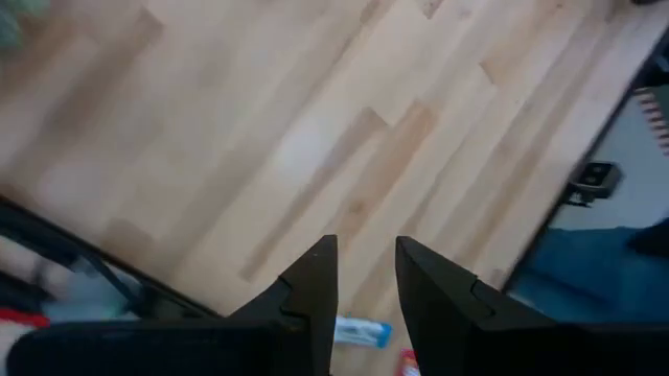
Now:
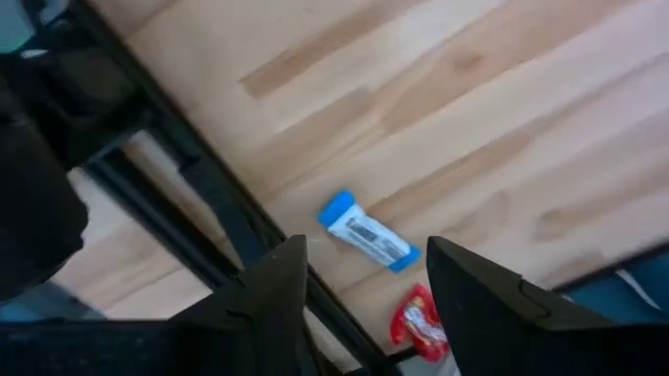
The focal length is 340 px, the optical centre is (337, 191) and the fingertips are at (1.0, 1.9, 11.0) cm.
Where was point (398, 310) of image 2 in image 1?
[398, 372]
